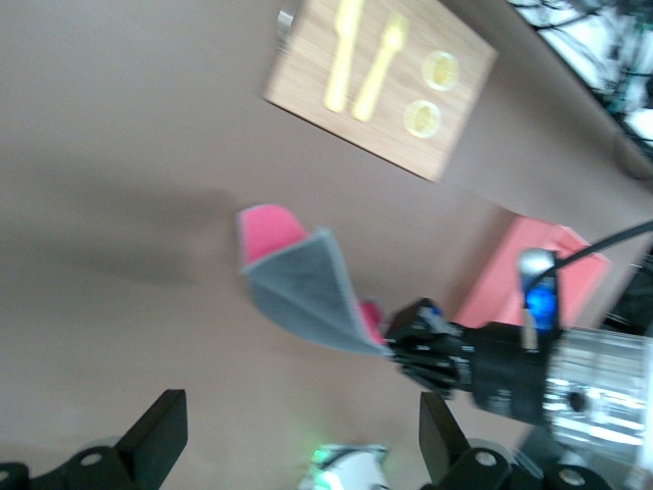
| 3D dist the point at [18, 180] to the point at [67, 100] | 11.1 centimetres |
| distance from camera to the point at [18, 180] | 46.4 centimetres |
| camera-to-point at [105, 435] distance | 63.9 centimetres |
| distance to the point at [57, 349] minus distance to the point at [67, 100] | 10.0 centimetres |
| the point at [564, 365] depth (from camera) | 32.8 centimetres |
| line length the point at [98, 23] to the point at [564, 365] | 58.9 centimetres |
| the point at [362, 62] depth | 57.8 centimetres |
